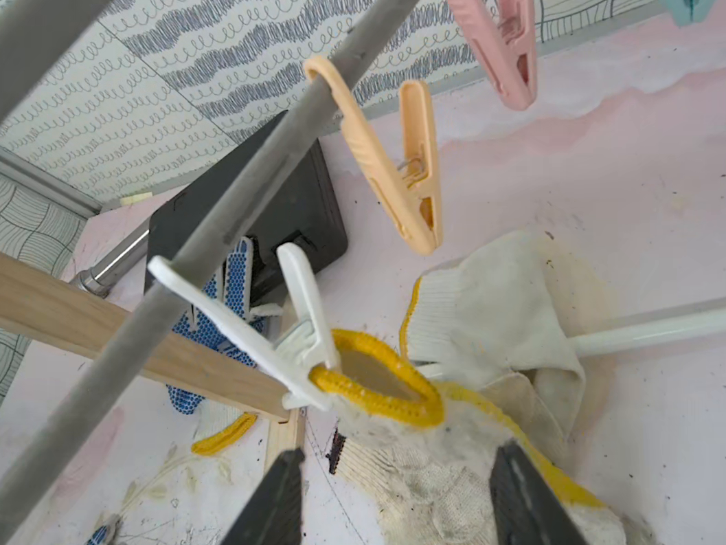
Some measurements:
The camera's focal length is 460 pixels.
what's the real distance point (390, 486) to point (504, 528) around 26.7 cm
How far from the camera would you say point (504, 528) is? around 9.2 cm
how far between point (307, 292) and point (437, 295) around 23.8 cm
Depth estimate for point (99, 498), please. around 53.4 cm
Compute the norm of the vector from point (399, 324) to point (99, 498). around 37.5 cm
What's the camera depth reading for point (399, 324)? around 40.8 cm
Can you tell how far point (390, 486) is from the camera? around 34.2 cm
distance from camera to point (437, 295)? around 37.2 cm
